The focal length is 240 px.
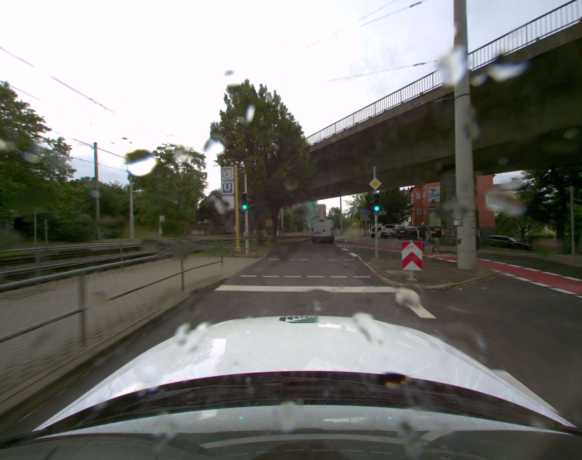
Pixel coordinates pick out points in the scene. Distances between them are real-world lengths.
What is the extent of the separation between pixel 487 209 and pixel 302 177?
31.7 metres

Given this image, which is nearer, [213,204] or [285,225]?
[213,204]

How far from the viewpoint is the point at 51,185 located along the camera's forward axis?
75.9 feet

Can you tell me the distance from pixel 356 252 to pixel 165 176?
41085 millimetres

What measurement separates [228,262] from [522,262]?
12.8 meters

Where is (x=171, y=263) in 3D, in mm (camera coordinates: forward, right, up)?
(9703, -4723, -1315)

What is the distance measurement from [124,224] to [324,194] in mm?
46602

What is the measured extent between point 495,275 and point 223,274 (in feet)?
28.4

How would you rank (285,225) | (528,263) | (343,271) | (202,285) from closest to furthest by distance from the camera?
(202,285), (343,271), (528,263), (285,225)

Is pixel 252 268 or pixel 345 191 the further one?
pixel 345 191

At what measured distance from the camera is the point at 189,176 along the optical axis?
39.3 meters

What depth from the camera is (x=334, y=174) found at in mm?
26640

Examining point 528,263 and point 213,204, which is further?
point 213,204

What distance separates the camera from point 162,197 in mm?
38358

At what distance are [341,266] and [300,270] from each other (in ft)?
5.66

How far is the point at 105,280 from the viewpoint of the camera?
20.7 feet

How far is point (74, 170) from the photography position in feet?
89.8

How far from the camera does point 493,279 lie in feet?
23.4

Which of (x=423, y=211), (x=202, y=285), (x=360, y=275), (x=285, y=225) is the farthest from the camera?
(x=285, y=225)

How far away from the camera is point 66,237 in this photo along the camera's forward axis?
80.4 feet

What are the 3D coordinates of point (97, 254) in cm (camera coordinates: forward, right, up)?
(1453, -1145, -139)

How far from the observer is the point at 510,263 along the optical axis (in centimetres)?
1004

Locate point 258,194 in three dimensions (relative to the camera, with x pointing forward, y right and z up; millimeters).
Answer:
(14907, -2004, 2188)
